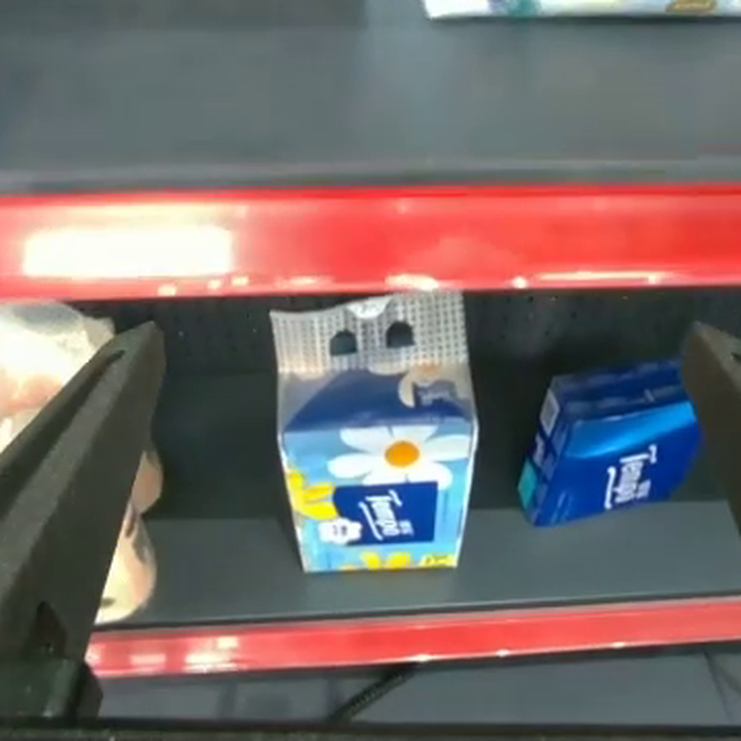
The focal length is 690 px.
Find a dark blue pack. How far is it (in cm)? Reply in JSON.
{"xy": [616, 443], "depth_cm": 54.1}
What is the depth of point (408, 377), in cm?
46.9
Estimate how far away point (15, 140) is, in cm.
27.6
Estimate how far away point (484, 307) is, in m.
0.70
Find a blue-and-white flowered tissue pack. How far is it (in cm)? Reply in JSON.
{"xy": [373, 443], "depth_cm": 45.9}
